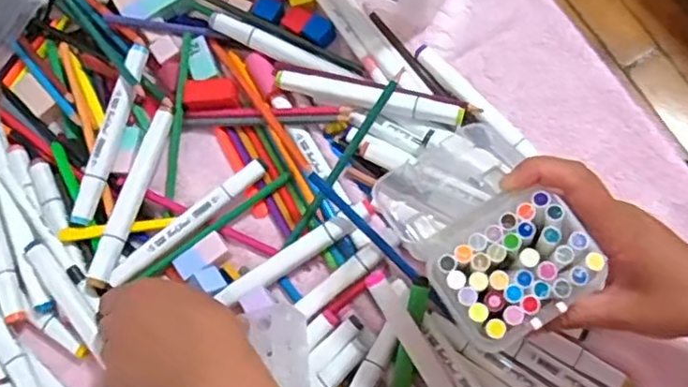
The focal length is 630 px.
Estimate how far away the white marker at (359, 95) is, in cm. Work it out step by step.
Edges: (276, 81), (464, 118)
Physical size across the line of sight ~ 15.5 cm
Size in pixels = sqrt((464 - 276)**2 + (118 - 81)**2) = 192 px
Distance from the camera = focal length * physical size / size in pixels = 630 * 15.5 / 192 = 50.9 cm
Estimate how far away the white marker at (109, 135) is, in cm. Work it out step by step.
Edges: (139, 44), (79, 225)
Physical size across the line of sight ~ 15.4 cm
Size in pixels = sqrt((139 - 79)**2 + (225 - 44)**2) = 191 px
Distance from the camera = focal length * physical size / size in pixels = 630 * 15.4 / 191 = 50.8 cm
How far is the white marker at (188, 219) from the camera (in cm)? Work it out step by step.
Edges: (110, 284), (264, 167)
Physical size across the line of sight ~ 15.1 cm
Size in pixels = sqrt((264 - 110)**2 + (284 - 167)**2) = 193 px
Distance from the camera = focal length * physical size / size in pixels = 630 * 15.1 / 193 = 49.3 cm
